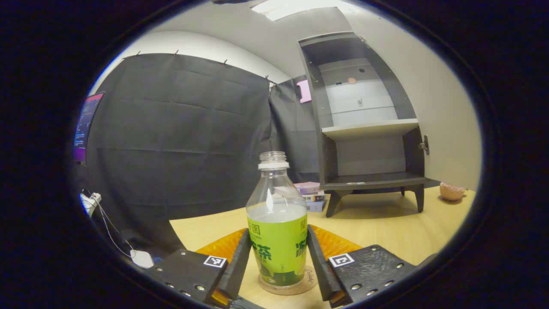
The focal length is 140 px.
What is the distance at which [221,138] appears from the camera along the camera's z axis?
102.4cm

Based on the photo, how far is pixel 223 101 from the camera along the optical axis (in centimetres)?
106.8

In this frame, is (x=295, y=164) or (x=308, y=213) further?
(x=295, y=164)

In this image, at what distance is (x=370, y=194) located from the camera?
647 millimetres

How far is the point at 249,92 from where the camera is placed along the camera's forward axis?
4.242 feet

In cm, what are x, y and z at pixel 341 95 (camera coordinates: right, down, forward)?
(40.0, -40.8, 67.7)

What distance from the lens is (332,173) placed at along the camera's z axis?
0.557m

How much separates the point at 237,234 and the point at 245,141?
110.1 cm

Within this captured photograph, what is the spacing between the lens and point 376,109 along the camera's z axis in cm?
55.5

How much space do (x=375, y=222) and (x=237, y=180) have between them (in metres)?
0.984

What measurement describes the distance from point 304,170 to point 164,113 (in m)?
1.196

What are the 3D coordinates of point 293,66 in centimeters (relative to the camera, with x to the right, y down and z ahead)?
(44.0, -235.4, 251.8)

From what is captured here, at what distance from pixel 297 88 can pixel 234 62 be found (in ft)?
4.521

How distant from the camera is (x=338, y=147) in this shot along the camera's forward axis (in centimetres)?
68.3

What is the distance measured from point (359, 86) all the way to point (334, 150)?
19.40 inches

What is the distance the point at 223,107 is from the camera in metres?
1.063

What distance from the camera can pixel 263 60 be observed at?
90.04 inches

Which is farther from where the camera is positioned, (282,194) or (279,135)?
(279,135)

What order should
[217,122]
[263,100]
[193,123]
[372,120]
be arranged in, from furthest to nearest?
[263,100] > [217,122] > [193,123] > [372,120]

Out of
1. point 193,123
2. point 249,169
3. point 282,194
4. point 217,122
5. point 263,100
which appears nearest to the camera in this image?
point 282,194

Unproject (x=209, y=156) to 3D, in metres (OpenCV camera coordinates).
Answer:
(-0.484, 0.002, 0.943)

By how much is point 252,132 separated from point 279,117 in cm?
33.2

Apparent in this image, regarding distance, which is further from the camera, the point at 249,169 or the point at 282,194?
the point at 249,169
